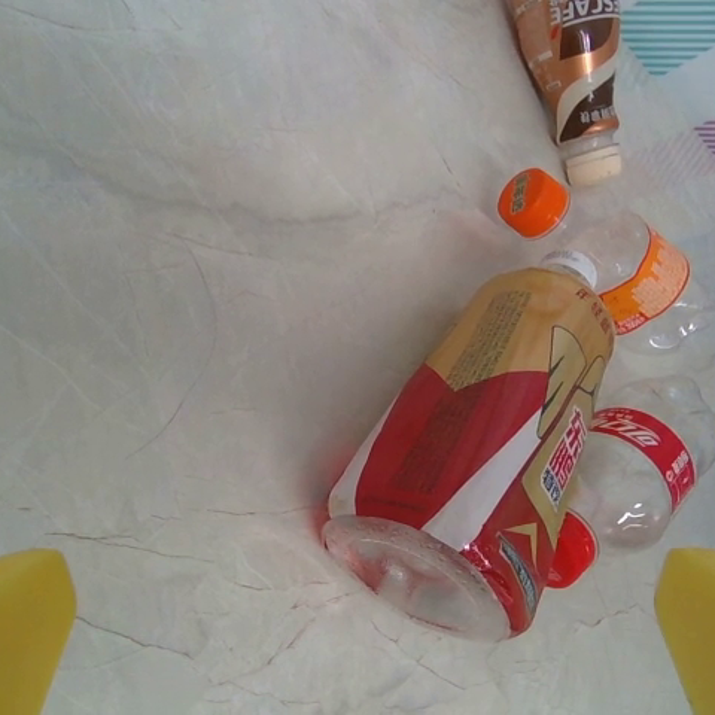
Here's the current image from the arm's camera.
If the box drawn around the red-label bottle @ x=478, y=464 is expanded until it covers the small red-cap bottle @ x=645, y=464 too, which vertical edge of the box stays where it was, the right or left one?
A. left B. right
Answer: A
With two side-by-side cameras at this spot, which would have the bigger pixel offset between views: the small red-cap bottle @ x=645, y=464 or the red-label bottle @ x=478, y=464?
A. the small red-cap bottle B. the red-label bottle
Answer: B
Trading the positions of the red-label bottle @ x=478, y=464 and the small red-cap bottle @ x=645, y=464, which of them, the red-label bottle @ x=478, y=464 or the small red-cap bottle @ x=645, y=464, moves to the right?
A. the red-label bottle B. the small red-cap bottle
Answer: A
